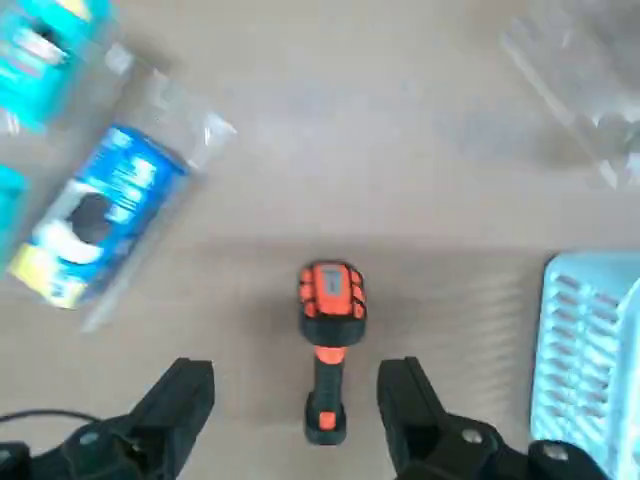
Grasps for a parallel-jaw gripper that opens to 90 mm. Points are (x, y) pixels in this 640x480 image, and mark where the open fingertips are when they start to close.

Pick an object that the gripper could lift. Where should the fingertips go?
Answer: [[293, 329], [369, 296]]

